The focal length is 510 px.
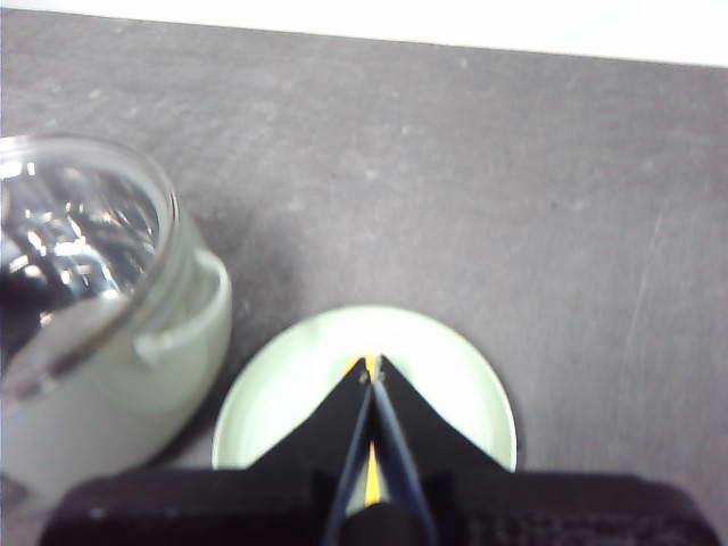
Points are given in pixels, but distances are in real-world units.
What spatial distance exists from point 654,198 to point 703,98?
192 millimetres

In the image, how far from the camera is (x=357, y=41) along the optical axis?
2.378 ft

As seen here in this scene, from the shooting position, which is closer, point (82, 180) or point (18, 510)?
point (18, 510)

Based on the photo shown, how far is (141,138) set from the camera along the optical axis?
614mm

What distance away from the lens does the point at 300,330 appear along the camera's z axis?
15.73 inches

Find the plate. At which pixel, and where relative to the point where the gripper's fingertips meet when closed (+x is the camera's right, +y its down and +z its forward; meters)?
(286, 388), offset (-0.066, 0.063, 0.254)

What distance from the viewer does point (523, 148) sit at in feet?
1.814

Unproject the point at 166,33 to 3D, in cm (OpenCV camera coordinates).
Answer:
(-31.2, -36.0, 77.8)

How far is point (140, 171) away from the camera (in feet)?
1.179

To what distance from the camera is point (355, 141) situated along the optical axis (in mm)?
583

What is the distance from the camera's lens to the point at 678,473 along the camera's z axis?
1.102 feet

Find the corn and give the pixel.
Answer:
(372, 471)

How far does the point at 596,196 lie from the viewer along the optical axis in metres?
0.500

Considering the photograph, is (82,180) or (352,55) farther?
(352,55)

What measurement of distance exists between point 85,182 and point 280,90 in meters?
0.333

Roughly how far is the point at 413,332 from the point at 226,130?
1.205 feet

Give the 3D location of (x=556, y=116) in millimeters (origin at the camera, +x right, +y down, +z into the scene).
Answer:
(208, -176, 584)

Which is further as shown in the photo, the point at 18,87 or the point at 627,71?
the point at 18,87

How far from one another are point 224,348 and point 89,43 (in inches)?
25.65
